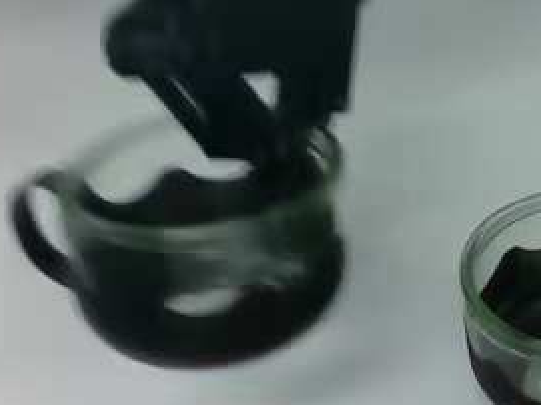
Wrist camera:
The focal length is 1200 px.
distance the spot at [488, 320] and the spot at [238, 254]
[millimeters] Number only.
77
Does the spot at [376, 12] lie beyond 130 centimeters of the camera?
No.
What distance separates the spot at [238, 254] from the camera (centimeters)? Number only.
31.6
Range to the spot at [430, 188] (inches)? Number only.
18.1
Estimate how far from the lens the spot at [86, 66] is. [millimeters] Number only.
575
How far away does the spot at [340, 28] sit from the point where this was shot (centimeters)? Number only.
33.2
